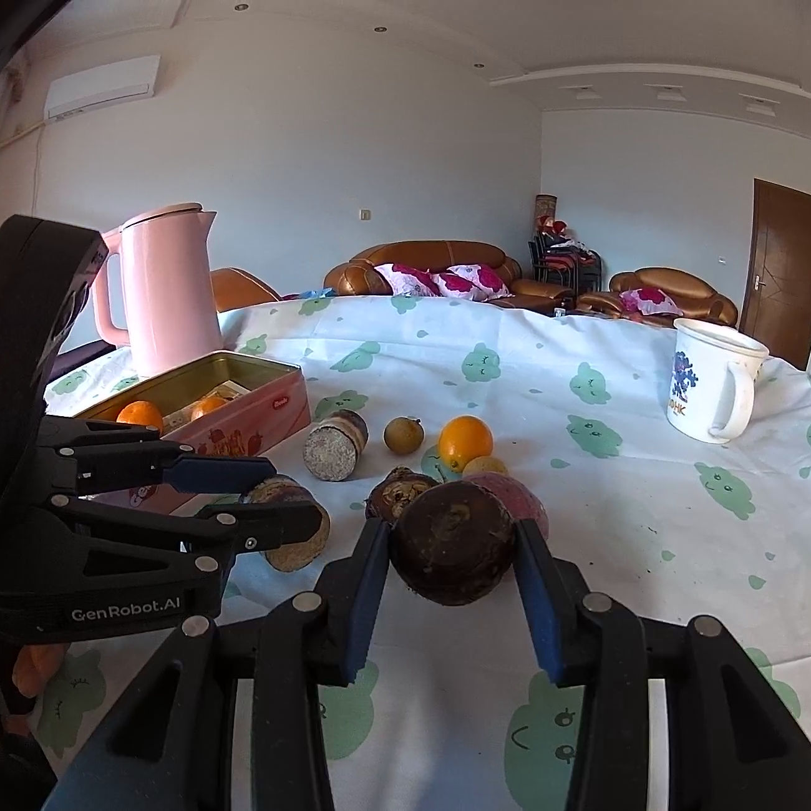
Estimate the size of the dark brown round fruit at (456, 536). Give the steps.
Actual size ≈ 3.8 cm
Endpoints: (418, 593), (488, 491)
Size in pixels = √((488 - 418)² + (593 - 491)²) = 124 px
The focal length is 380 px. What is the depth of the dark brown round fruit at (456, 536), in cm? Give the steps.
Depth = focal length · actual size / size in pixels = 380 · 3.8 / 124 = 11.6 cm
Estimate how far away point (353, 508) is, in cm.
21.6
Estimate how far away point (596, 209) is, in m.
3.610
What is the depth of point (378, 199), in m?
2.675
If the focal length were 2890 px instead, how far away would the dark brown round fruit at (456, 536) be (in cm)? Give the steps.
Depth = focal length · actual size / size in pixels = 2890 · 3.8 / 124 = 88.6 cm
